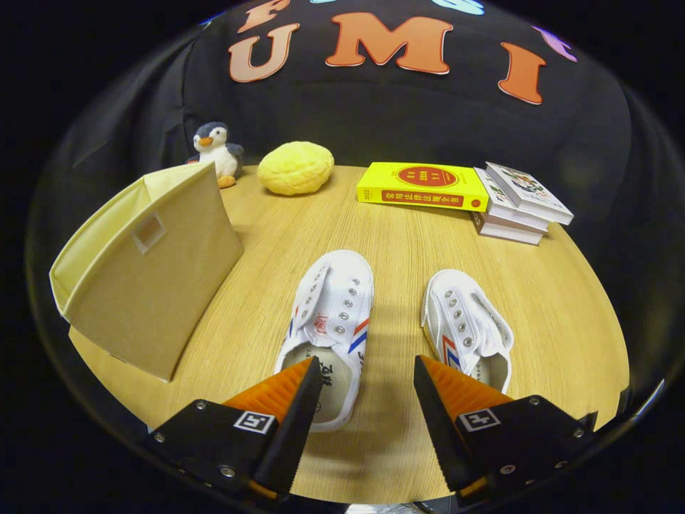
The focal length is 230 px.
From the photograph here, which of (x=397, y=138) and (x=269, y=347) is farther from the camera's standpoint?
(x=397, y=138)

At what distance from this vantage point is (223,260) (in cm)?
30.0

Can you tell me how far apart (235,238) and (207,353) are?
18.8cm

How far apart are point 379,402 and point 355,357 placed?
62 mm

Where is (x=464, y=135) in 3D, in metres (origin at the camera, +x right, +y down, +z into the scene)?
(0.355, -0.428, 0.546)

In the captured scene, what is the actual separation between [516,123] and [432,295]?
2.307 feet

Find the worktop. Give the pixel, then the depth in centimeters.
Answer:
[402,235], 39.3 centimeters

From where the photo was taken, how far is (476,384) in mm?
89

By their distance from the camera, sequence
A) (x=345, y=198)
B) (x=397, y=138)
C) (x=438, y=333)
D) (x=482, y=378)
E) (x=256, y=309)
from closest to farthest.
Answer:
(x=482, y=378)
(x=438, y=333)
(x=256, y=309)
(x=345, y=198)
(x=397, y=138)

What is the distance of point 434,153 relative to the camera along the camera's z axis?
61.8cm

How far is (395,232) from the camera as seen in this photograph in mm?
400

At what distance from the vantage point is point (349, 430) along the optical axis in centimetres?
15.3

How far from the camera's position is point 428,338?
22.7cm

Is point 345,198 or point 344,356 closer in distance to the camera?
point 344,356

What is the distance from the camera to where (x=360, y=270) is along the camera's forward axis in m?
0.261

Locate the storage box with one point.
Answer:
(145,275)

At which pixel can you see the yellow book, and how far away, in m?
[422, 185], 0.424 m

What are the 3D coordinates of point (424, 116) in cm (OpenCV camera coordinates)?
(22.8, -48.2, 54.2)

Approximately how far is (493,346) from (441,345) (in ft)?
0.175

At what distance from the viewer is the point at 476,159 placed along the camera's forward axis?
1.924ft
